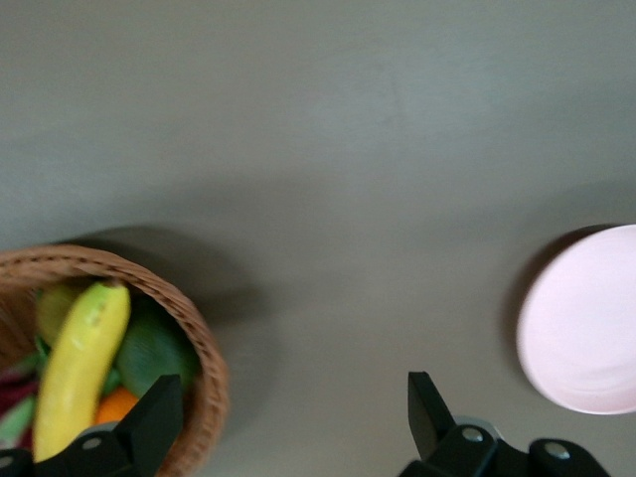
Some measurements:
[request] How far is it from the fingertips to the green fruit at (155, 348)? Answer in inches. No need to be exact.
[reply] approx 7 in
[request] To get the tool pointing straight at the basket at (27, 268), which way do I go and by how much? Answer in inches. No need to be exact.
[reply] About 9 in to the left and 1 in up.
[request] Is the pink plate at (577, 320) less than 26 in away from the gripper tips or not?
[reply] Yes
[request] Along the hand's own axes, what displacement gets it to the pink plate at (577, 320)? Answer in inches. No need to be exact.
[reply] The fingertips will meet the pink plate at (577, 320) after a gripper-frame move of 11 in to the right, 2 in down and 8 in forward.
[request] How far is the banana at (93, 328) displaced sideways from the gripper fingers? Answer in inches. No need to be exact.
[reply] It comes to 6 in to the left.
